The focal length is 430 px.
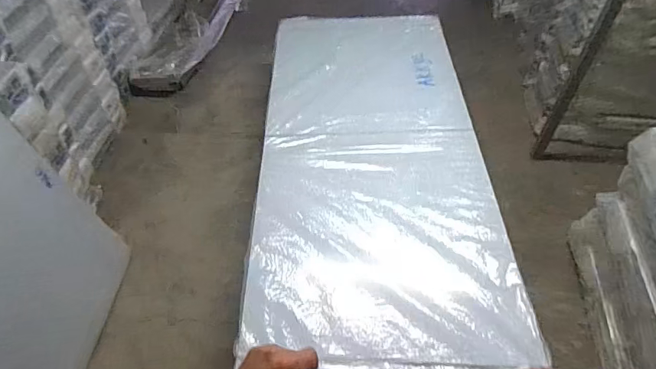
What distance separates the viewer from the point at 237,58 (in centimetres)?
247.1

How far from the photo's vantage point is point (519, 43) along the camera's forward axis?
2.604 m

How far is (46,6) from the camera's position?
159.0 centimetres

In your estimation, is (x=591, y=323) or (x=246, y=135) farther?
(x=246, y=135)

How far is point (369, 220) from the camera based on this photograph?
1.375 meters

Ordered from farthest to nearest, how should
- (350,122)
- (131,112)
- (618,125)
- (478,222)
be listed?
(131,112) → (618,125) → (350,122) → (478,222)

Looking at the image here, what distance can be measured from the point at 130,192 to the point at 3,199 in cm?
70.0

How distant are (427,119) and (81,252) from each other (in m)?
1.367

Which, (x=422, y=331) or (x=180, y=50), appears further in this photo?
(x=180, y=50)

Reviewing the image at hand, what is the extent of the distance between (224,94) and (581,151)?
1.726 m

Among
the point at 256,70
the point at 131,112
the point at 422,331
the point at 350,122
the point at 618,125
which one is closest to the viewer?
the point at 422,331

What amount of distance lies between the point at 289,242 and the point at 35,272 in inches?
32.33

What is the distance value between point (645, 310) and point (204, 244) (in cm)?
146.7

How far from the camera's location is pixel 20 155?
124.2 cm

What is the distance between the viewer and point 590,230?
1.552 m

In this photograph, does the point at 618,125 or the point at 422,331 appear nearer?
the point at 422,331

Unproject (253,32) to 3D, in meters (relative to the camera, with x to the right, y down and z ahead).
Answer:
(-0.462, -0.941, 2.668)

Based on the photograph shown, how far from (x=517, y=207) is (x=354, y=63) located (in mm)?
922

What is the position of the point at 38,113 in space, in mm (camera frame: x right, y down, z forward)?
(-992, -243, 1442)

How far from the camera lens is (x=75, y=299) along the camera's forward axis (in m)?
1.448

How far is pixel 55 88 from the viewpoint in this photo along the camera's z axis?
168.5cm

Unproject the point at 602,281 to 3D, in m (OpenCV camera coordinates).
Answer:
(0.891, 0.315, 1.440)

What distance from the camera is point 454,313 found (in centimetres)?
117.9
